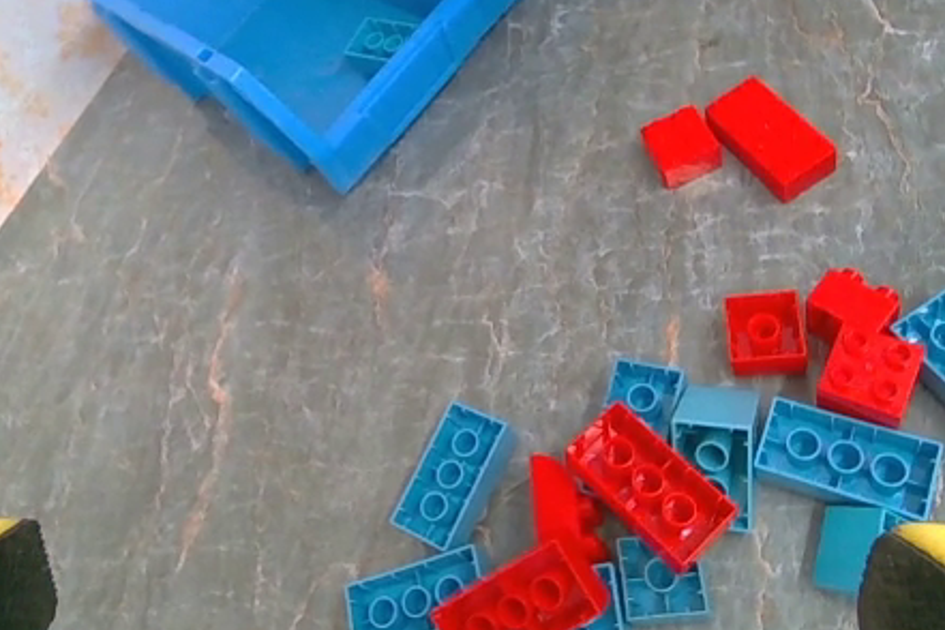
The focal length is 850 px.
> To hold on to the teal-blue lego at 716,416 with a single half-width crop, which side should I cut away, left or right?
left
> Scanning the camera image from right to left, does the teal-blue lego at 716,416 show up later than the gripper?
no
